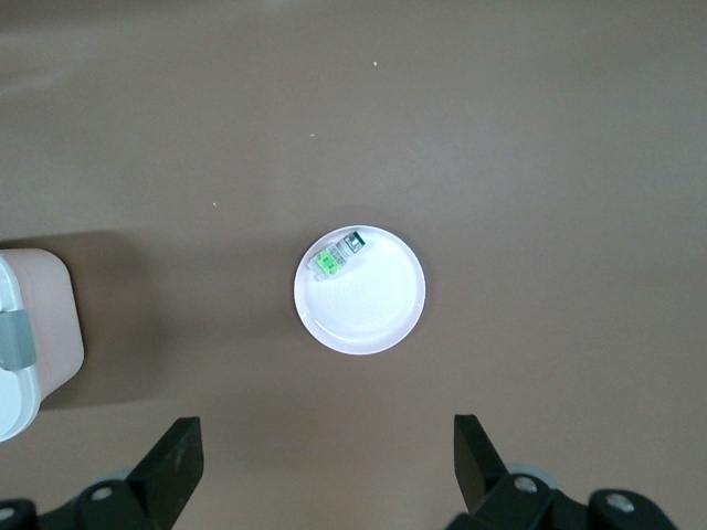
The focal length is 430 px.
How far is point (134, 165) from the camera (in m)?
0.594
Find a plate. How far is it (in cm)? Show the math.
Position in the image: (359, 311)
Opposite edges: (314, 244), (406, 336)
Span in pixels = sqrt((406 - 314)^2 + (336 - 244)^2) = 130 px
Actual span ≈ 18.5 cm
Distance = focal length * actual span / span in pixels = 430 * 18.5 / 130 = 61.2 cm
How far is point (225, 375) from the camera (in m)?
0.634
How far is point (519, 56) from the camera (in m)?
0.576
